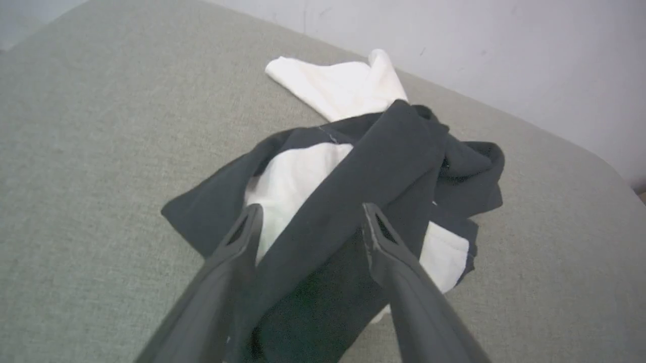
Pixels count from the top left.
If you measured straight from pixel (217, 64) to the shirt near (383, 161) with a ruler, what would you get? Write "none" for anything that's not in the picture.
Approximately 21.4 centimetres
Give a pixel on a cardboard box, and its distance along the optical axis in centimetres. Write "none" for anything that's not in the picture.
none
